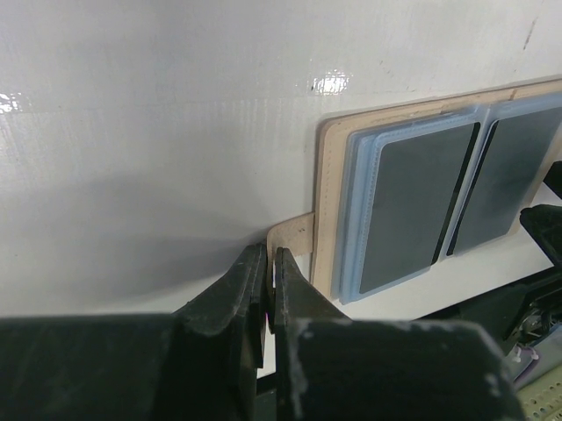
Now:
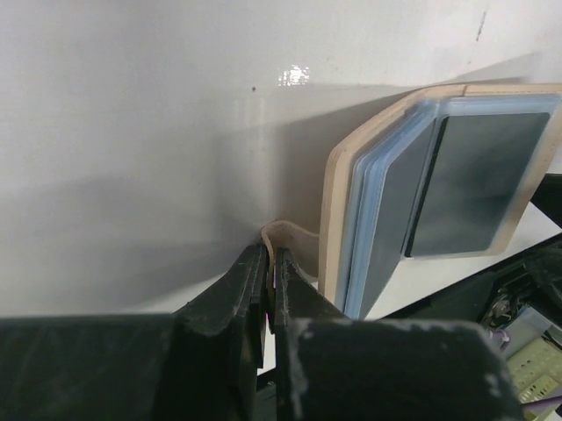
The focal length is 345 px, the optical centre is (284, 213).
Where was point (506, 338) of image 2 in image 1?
[535, 356]
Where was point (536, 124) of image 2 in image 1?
out of view
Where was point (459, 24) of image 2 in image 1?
[508, 32]
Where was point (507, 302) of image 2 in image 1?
[538, 317]
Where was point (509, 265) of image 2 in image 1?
[542, 279]
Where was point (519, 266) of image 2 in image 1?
[554, 280]
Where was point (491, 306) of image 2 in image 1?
[521, 320]
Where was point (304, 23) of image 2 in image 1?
[362, 28]
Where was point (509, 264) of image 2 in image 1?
[542, 278]
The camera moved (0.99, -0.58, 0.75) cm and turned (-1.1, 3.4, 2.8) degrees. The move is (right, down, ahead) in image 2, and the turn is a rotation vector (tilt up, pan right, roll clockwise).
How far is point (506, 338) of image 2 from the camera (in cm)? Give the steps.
Same point in image 1: (535, 356)
Lens distortion: small
Without the rotation = (535, 356) rotated by (1.1, -3.4, -2.8) degrees = (509, 331)
Parallax in y = 331 - 338 = -7 px, too small to triangulate
Estimated depth: about 45.3 cm
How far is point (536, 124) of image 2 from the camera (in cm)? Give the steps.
Same point in image 1: out of view, so can't triangulate
Estimated depth: about 15.9 cm
